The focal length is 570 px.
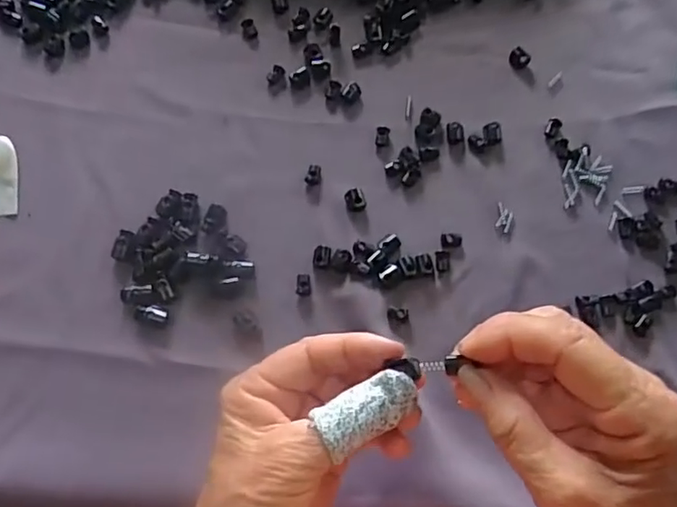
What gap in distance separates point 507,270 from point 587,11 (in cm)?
22.5

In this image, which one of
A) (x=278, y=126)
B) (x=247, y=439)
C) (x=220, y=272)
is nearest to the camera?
(x=247, y=439)

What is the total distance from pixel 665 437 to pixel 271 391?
15.7 centimetres

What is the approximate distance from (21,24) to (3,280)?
0.197m

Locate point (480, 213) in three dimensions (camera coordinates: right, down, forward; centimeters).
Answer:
(10.0, -2.8, 39.9)

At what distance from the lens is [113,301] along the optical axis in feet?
1.221

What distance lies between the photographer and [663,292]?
38.3cm

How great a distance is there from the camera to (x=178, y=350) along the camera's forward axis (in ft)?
1.201

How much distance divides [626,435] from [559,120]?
28.2 cm

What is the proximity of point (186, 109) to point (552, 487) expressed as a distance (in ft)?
1.127

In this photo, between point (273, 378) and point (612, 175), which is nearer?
point (273, 378)

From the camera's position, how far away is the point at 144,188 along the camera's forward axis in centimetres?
39.3

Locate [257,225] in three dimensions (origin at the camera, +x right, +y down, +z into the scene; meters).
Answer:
(-0.056, -0.019, 0.391)

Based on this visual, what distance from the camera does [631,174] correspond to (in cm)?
40.9

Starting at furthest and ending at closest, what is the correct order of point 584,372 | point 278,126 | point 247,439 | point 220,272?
point 278,126
point 220,272
point 247,439
point 584,372

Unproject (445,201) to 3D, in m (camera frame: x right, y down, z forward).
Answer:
(0.076, -0.037, 0.401)

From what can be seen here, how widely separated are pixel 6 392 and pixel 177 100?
0.229 m

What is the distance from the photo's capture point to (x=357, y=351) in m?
0.252

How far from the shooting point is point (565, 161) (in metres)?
0.411

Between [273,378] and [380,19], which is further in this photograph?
[380,19]

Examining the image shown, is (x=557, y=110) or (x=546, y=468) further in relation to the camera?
(x=557, y=110)

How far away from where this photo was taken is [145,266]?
1.227ft

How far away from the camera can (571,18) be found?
0.442 metres
